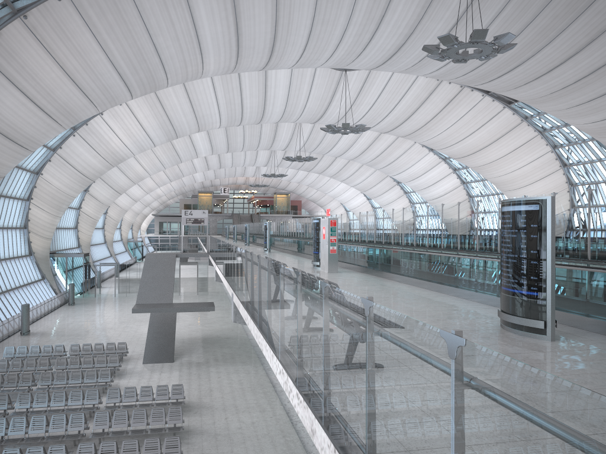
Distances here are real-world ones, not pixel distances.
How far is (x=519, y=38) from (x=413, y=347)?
3148cm

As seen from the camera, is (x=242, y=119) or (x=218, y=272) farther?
(x=242, y=119)

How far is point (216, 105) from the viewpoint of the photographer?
144 ft

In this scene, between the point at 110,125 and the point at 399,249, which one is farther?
the point at 110,125

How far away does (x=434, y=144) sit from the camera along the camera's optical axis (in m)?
53.3

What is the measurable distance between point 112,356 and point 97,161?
25150 mm

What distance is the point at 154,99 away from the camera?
4081 centimetres

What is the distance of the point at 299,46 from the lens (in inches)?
1157

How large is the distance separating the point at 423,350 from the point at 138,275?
50438 millimetres

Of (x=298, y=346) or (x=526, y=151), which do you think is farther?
(x=526, y=151)

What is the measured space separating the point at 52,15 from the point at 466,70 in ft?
78.2

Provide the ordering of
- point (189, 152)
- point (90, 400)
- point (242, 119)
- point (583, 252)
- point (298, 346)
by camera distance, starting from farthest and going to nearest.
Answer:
point (189, 152) > point (242, 119) > point (90, 400) > point (583, 252) > point (298, 346)

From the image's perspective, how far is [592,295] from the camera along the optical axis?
7574 mm

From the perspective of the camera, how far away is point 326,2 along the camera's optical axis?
25.9 meters

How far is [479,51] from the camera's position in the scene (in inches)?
917

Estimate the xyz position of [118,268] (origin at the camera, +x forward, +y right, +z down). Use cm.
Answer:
(4941, -1741, 387)

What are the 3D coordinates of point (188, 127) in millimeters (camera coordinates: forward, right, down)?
(46049, -10048, -8750)

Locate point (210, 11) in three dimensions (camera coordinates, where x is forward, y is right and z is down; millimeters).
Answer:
(24879, -4362, -10226)

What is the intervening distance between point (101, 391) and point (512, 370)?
21854mm

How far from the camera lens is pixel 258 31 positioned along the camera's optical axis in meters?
27.0

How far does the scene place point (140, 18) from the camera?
941 inches

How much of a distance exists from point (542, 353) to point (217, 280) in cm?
1734

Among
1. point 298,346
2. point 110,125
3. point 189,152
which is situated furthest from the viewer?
point 189,152
